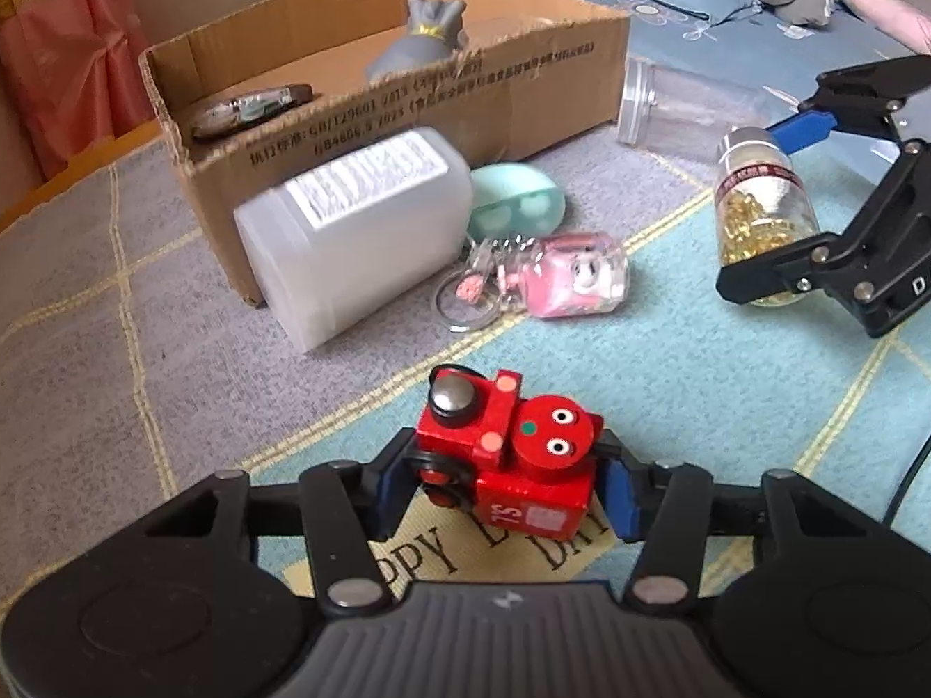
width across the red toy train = 1.8 inches
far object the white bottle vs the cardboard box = The cardboard box
